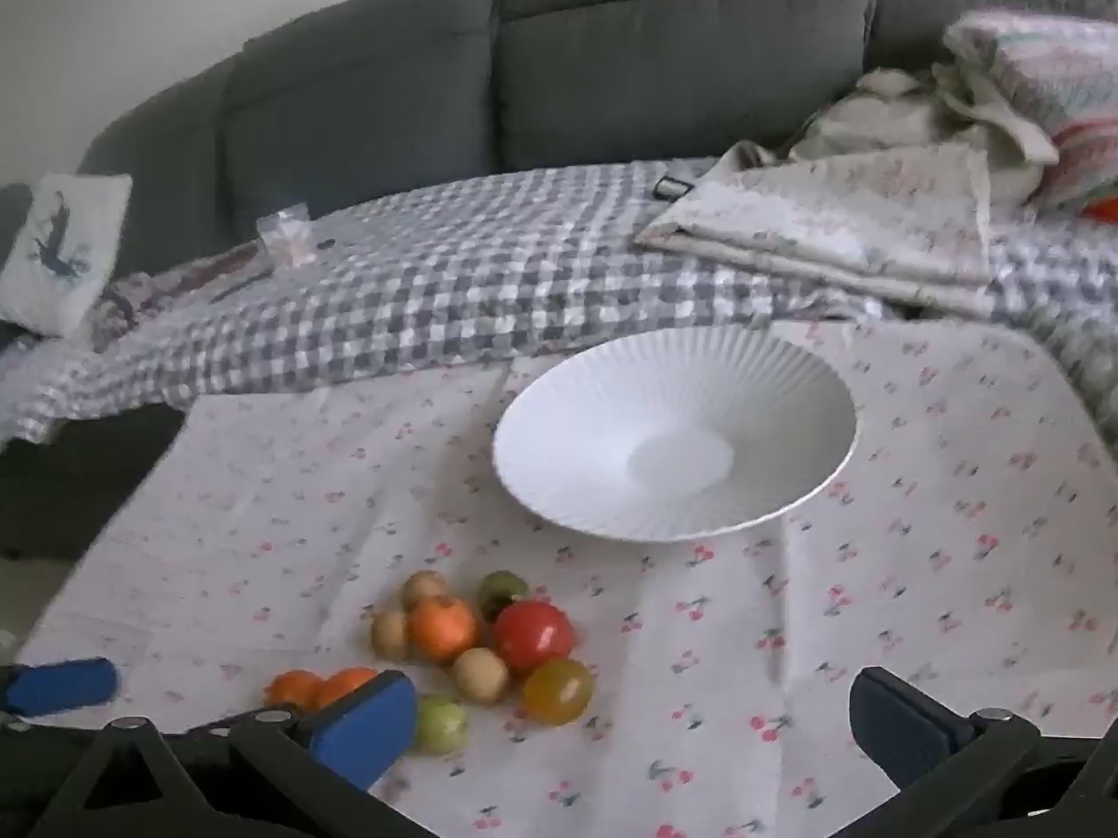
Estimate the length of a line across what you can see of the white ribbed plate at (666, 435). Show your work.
Physical span ≈ 21.3 cm
Edges: (497, 472), (852, 397)
Apparent span = √((852 − 497)² + (472 − 397)²) = 363 px
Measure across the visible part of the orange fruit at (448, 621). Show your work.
Physical span ≈ 3.3 cm
Edges: (420, 650), (466, 604)
Apparent span = √((466 − 420)² + (650 − 604)²) = 65 px
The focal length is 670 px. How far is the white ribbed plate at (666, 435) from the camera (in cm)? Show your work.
Distance from the camera = focal length × physical span ÷ apparent span = 670 × 21.3 ÷ 363 = 39.3 cm
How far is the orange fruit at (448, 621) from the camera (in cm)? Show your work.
Distance from the camera = focal length × physical span ÷ apparent span = 670 × 3.3 ÷ 65 = 34.0 cm
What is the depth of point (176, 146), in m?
0.982
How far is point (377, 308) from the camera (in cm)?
57.9
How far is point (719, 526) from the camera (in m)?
0.323
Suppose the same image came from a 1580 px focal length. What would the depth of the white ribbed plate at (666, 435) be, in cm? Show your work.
Distance from the camera = focal length × physical span ÷ apparent span = 1580 × 21.3 ÷ 363 = 92.7 cm
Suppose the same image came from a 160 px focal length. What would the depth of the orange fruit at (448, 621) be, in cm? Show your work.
Distance from the camera = focal length × physical span ÷ apparent span = 160 × 3.3 ÷ 65 = 8.1 cm
